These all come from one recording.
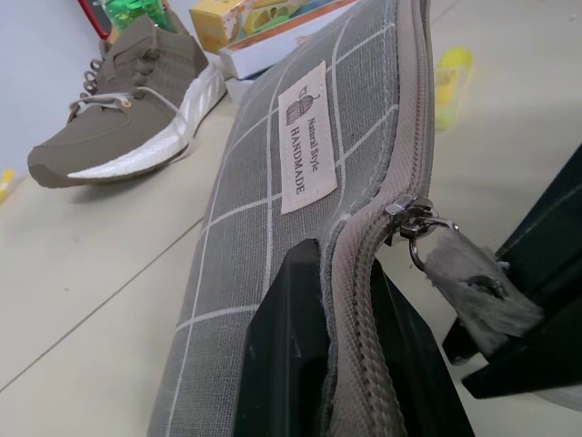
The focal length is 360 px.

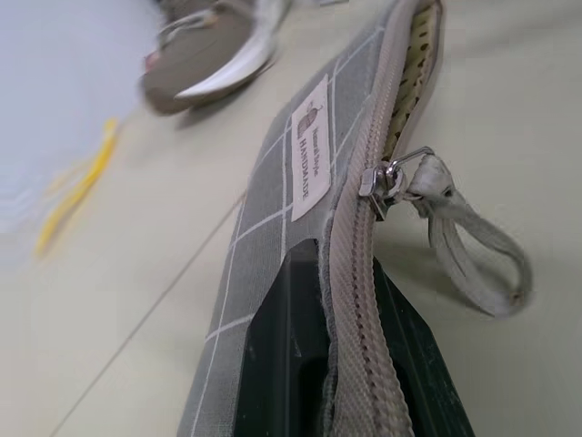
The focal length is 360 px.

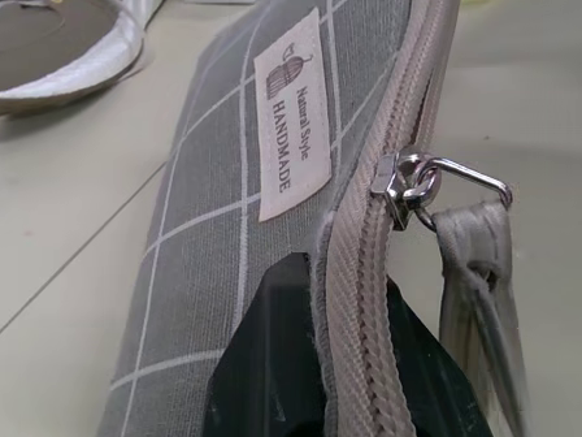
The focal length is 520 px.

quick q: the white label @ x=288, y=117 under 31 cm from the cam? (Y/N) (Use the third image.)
Y.
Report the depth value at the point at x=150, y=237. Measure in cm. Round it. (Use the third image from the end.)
24 cm.
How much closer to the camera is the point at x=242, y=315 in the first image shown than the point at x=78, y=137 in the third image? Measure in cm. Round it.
19 cm.
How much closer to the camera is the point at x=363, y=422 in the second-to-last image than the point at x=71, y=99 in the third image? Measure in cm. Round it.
26 cm.
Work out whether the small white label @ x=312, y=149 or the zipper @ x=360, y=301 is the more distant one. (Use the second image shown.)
The small white label.
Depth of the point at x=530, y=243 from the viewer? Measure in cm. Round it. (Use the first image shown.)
6 cm.
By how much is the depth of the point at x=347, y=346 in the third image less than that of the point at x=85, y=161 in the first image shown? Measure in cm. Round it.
22 cm.
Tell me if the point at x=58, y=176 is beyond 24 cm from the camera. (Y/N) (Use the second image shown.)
Y.
